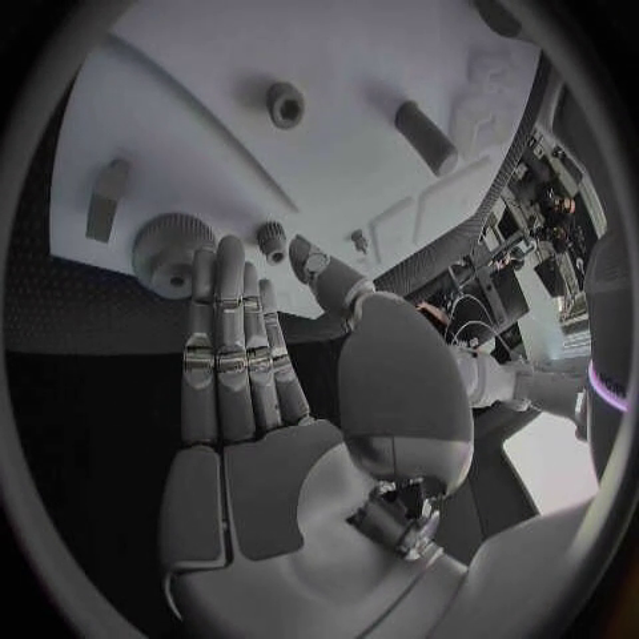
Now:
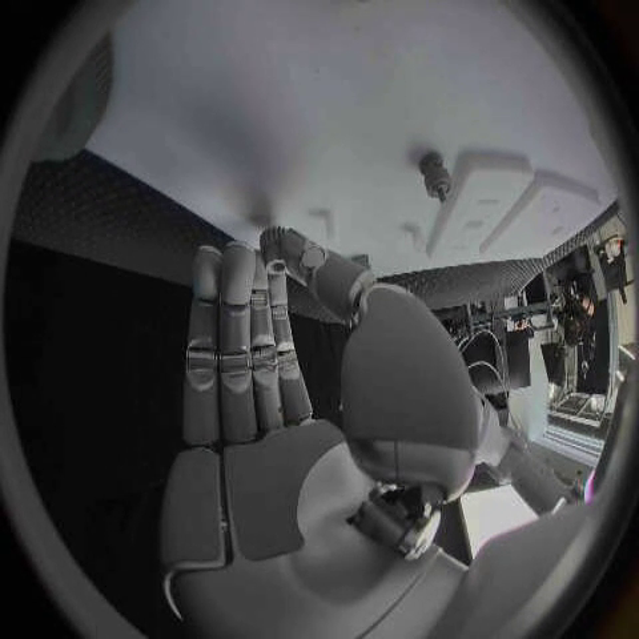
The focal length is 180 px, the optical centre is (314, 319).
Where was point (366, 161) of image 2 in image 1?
[325, 250]
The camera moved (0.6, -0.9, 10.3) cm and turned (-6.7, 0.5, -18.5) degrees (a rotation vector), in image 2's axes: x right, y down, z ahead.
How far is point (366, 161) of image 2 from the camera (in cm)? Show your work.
In image 1: (325, 250)
Lens distortion: too large to triangulate
Depth ≈ 7.6 cm
